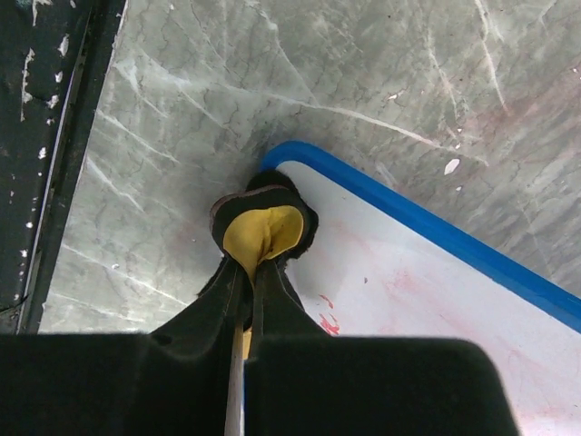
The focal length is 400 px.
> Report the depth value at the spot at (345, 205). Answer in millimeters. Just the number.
136
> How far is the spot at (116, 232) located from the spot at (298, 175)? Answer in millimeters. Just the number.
86
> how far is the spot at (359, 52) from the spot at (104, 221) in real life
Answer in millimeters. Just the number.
120
